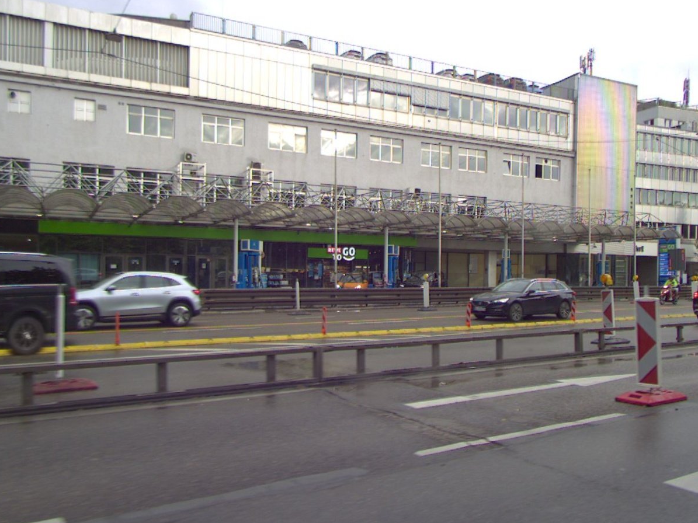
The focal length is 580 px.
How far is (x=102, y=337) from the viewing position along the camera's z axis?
12.7 meters

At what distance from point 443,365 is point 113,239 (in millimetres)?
30727

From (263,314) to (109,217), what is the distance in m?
19.5

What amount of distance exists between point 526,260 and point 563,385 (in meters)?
49.5

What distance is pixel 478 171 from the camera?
48.8 metres

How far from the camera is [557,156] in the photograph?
174 ft

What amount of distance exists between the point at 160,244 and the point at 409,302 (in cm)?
1735

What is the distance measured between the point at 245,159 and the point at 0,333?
29041mm

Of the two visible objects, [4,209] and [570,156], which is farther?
[570,156]

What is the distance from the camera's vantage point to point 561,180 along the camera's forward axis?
53.2 m

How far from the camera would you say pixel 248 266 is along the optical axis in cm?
3288

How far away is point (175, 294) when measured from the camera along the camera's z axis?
17.0 metres

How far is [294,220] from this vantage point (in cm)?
3594

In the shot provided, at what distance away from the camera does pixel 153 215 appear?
1344 inches

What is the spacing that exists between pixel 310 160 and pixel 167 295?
1030 inches

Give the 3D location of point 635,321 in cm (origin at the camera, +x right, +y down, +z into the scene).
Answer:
(366, 75, 752)

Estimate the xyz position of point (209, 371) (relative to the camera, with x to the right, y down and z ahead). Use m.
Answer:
(-2.22, 1.68, 9.00)

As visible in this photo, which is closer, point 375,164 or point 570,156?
point 375,164

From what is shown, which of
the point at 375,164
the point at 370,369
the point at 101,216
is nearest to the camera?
the point at 370,369

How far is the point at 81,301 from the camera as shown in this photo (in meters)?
12.2

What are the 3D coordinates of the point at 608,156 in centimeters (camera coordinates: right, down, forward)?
(2438, -949, 5543)

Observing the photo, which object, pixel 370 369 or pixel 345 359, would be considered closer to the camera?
pixel 370 369

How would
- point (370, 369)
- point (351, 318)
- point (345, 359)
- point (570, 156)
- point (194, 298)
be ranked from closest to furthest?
1. point (370, 369)
2. point (345, 359)
3. point (194, 298)
4. point (351, 318)
5. point (570, 156)
